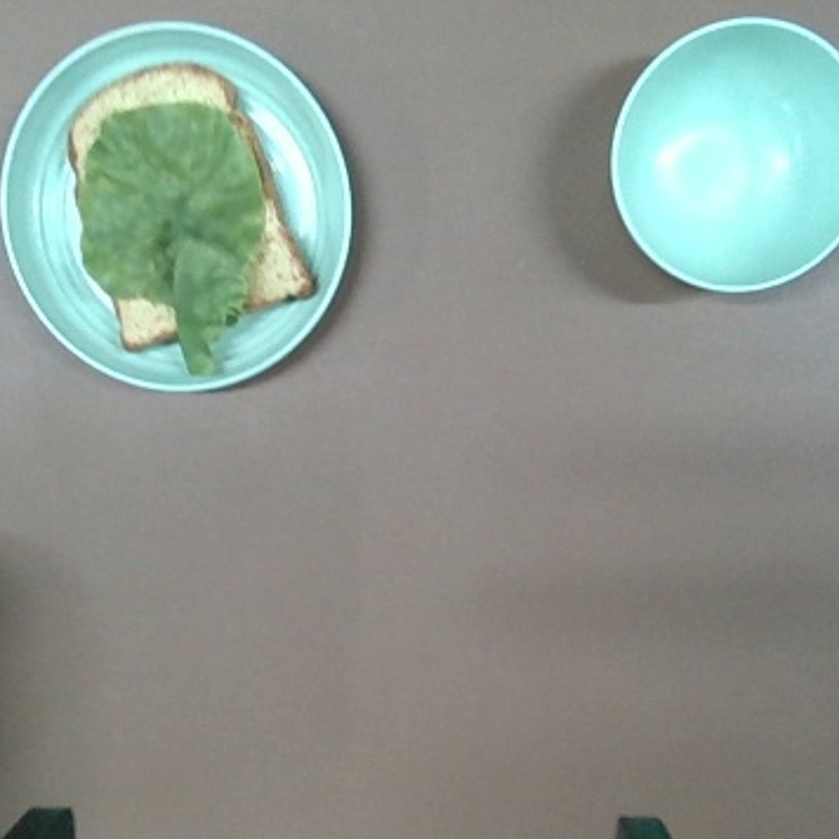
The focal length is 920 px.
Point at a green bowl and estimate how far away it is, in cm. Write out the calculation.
Position in the image: (743, 147)
Opposite edges: (651, 62), (836, 247)
Size in pixels = √((836 - 651)² + (247 - 62)²) = 262 px
Real size ≈ 13.8 cm
Depth = focal length · real size / size in pixels = 920 · 13.8 / 262 = 48.5 cm
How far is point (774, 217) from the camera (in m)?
0.51
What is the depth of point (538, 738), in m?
0.59
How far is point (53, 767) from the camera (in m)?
0.61
